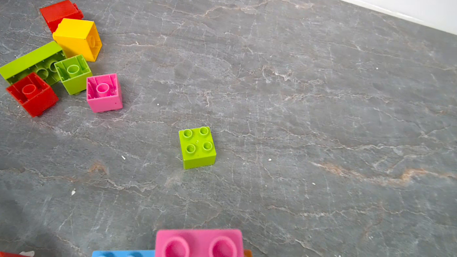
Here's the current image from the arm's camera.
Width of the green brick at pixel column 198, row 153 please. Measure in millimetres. 31 millimetres
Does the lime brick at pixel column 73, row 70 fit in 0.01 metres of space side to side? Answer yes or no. no
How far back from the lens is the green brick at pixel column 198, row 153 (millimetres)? 208 millimetres
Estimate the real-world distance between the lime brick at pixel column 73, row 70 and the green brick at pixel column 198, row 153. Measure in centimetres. 17.2 centimetres
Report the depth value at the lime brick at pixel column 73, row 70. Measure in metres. 0.252 metres
